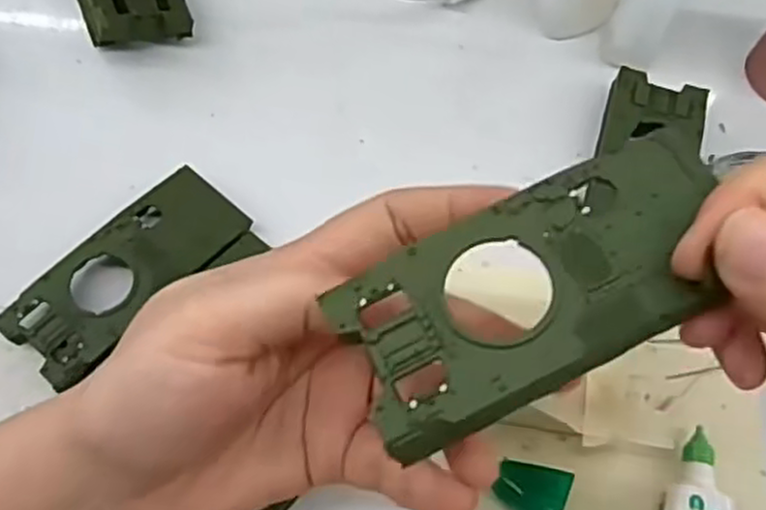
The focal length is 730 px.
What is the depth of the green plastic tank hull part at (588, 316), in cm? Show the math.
Endpoints: (329, 327), (699, 143)
True size ≈ 10.1 cm
Size in pixels = sqrt((699 - 329)^2 + (327 - 143)^2) = 413 px
Depth = focal length * true size / size in pixels = 730 * 10.1 / 413 = 17.9 cm
